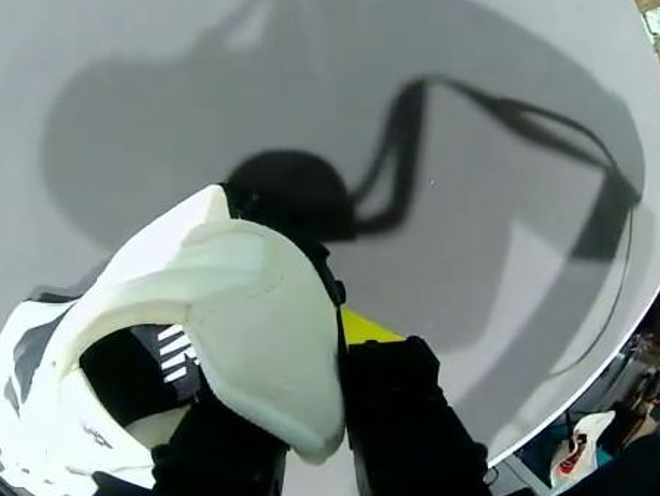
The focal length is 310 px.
The camera is separated from the spot at pixel 503,374 by 23.5cm.
The z-distance from the camera to the spot at pixel 266,28 is 14.3cm.
distance from the spot at pixel 238,106 to the spot at pixel 282,186 is roughly 5.0cm
